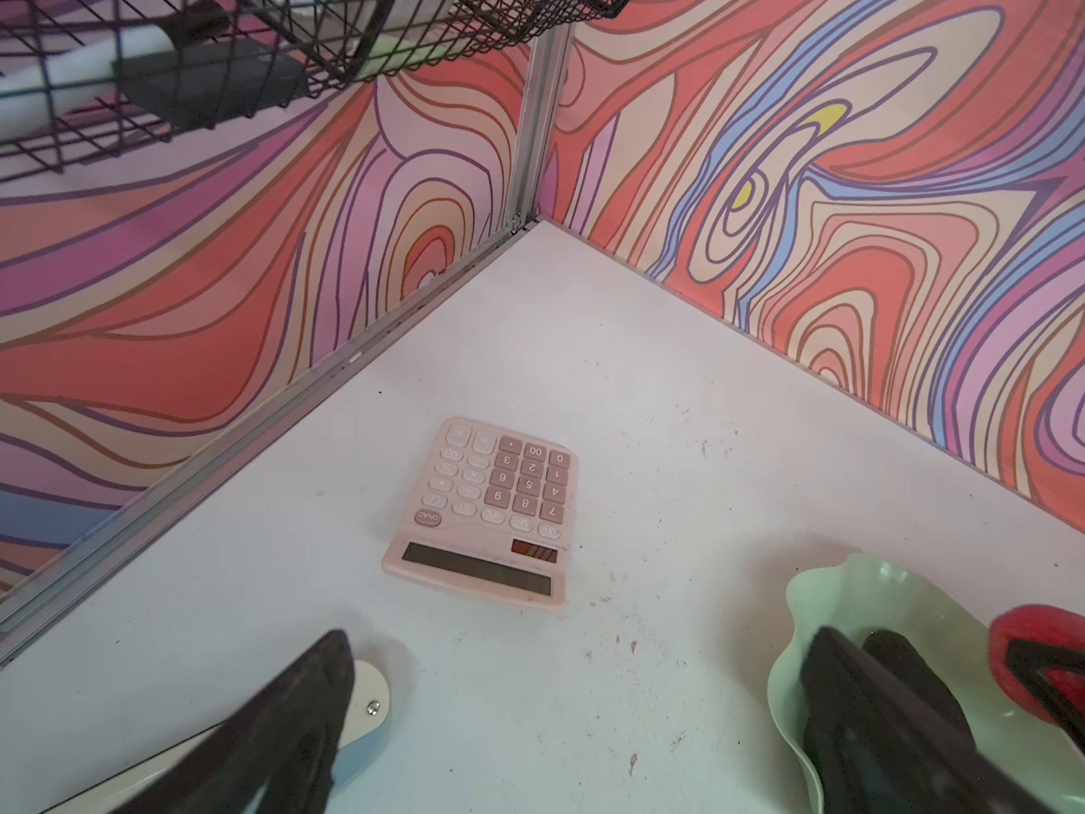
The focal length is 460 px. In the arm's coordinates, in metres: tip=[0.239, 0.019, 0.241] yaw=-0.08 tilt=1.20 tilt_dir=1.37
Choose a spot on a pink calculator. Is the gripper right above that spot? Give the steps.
Pink calculator: pixel (490, 514)
Where the gripper would land: (448, 770)
Gap right in the image ≈ 0.005 m
Gap up in the image ≈ 0.139 m
Image right, in the arm's axes = (cos(yaw), sin(yaw)) = (cos(-0.08), sin(-0.08)) = (0.997, -0.080)
Image up, in the arm's axes = (-sin(yaw), cos(yaw)) = (0.080, 0.997)
Move = gap right × image right + gap up × image up = 0.005 × (0.997, -0.080) + 0.139 × (0.080, 0.997) = (0.016, 0.138) m
New position = tip + move = (0.239, 0.019) + (0.016, 0.138) = (0.255, 0.157) m
Distance to move = √(0.016² + 0.138²) = 0.139 m
Lined up (within 0.02 m)? 0.139 ≥ 0.02, so no
